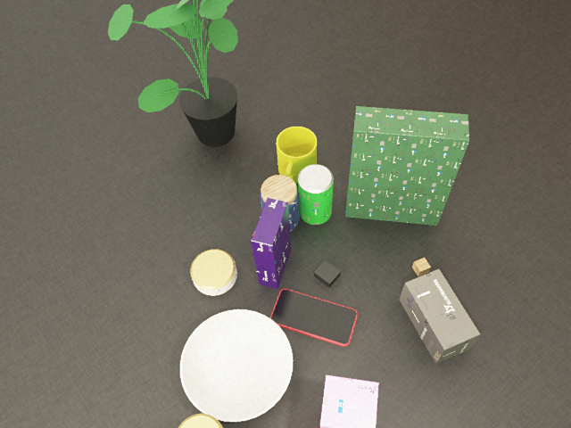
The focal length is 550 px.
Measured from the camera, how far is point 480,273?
1.046 metres

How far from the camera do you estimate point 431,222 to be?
1.097 meters

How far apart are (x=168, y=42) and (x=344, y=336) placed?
35.13 inches

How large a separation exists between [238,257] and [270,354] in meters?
0.209

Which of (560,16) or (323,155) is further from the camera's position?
(560,16)

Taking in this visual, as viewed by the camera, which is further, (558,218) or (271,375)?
(558,218)

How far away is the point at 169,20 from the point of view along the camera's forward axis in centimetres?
96.6

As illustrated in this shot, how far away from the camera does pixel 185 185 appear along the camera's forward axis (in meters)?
1.182

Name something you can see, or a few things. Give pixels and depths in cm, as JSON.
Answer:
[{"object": "phone", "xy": [314, 316], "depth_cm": 100.4}, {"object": "can", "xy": [213, 272], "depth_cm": 103.0}, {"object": "box", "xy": [272, 242], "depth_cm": 90.2}]

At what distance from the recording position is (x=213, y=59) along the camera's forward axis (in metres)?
1.383

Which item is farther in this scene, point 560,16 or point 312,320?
point 560,16

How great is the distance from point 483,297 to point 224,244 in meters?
0.502

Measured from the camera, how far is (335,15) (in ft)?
4.766

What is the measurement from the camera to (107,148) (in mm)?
1244

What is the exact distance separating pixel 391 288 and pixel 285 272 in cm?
20.1

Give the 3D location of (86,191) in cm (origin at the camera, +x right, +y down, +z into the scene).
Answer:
(-42.5, -4.9, 118.3)

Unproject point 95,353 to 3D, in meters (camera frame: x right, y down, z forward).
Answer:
(-0.342, 0.251, 0.993)

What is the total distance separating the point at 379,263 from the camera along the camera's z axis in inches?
41.94
